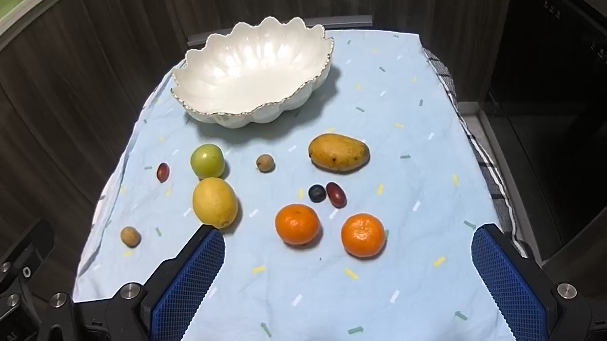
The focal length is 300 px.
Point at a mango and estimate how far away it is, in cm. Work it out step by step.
Pixel: (331, 151)
Edges: (309, 147), (369, 160)
Apparent size = sqrt((369 - 309)**2 + (160 - 147)**2) = 61 px
Physical size ~ 7.7 cm
Distance = focal length * physical size / apparent size = 300 * 7.7 / 61 = 37.9 cm
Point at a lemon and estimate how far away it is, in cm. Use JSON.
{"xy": [214, 202], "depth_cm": 30.2}
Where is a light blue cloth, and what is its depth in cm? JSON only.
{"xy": [284, 314], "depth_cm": 25.8}
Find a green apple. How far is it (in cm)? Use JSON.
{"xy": [206, 158], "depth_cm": 35.6}
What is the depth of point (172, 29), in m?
0.792
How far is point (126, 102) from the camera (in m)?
0.971
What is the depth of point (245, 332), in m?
0.243
